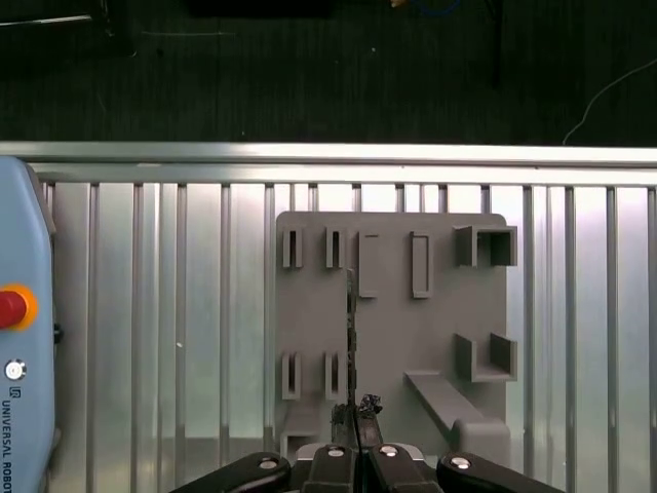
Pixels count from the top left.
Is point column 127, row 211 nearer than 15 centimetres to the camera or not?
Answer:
Nope
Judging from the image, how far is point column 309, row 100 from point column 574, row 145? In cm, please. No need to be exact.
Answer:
81 centimetres
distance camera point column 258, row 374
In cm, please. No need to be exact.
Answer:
37 centimetres
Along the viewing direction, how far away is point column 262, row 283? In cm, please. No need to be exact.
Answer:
37 centimetres
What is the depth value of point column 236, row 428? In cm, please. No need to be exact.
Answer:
37 centimetres
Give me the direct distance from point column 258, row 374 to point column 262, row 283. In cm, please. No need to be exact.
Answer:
8 centimetres
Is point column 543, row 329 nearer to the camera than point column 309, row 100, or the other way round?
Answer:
Point column 543, row 329
